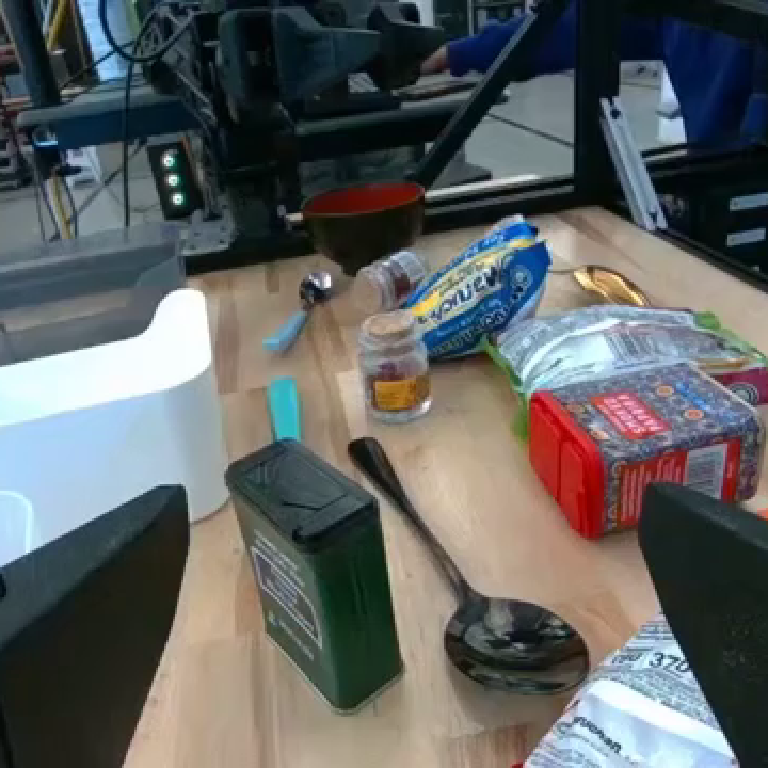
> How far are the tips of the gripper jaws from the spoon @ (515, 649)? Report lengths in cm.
About 16.0 cm from the spoon @ (515, 649).
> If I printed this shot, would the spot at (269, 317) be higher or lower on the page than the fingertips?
In the shot, the spot at (269, 317) appears higher than the fingertips.
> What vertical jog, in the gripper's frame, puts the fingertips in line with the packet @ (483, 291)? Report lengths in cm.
The gripper's vertical error to the packet @ (483, 291), expressed in its own frame, is 3.6 cm down.
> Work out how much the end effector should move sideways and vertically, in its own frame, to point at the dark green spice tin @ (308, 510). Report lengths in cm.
The in-plane displacement from the gripper axis to the dark green spice tin @ (308, 510) amounts to 2.5 cm left and 5.7 cm down.
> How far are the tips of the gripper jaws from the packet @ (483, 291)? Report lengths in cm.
About 35.0 cm from the packet @ (483, 291).
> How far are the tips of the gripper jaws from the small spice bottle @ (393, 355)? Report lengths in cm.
About 29.1 cm from the small spice bottle @ (393, 355).
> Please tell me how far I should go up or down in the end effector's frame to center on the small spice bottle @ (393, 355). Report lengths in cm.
For the arm to point straight at the small spice bottle @ (393, 355), its up/down shift in the gripper's frame is 6.1 cm down.
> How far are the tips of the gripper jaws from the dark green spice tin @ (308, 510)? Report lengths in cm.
About 11.7 cm from the dark green spice tin @ (308, 510).
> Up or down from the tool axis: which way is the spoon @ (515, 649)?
In the end effector's frame, pointing straight at the spoon @ (515, 649) requires the gripper to move down.
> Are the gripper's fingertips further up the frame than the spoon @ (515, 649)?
Yes.
